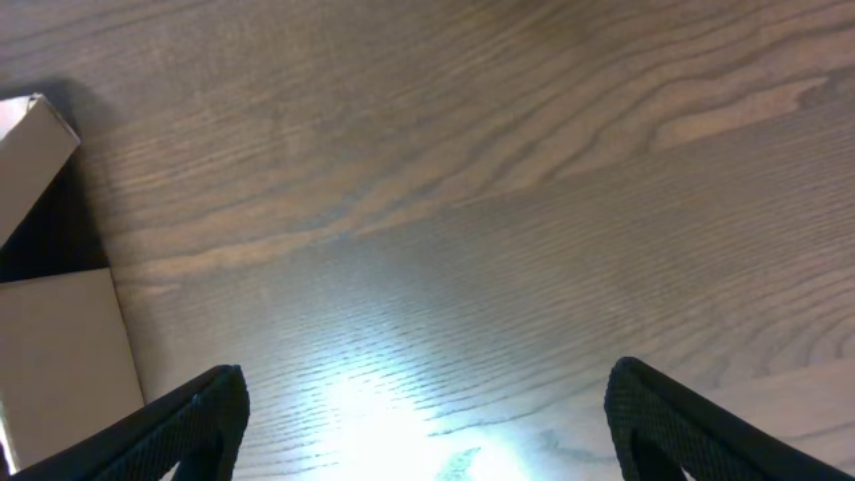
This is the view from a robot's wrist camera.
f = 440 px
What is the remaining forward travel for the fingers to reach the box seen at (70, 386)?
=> About 140 mm.
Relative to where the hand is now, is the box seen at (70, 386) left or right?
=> Left, no doubt.
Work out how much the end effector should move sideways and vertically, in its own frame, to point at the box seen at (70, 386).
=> Go 231 mm left and 132 mm down.
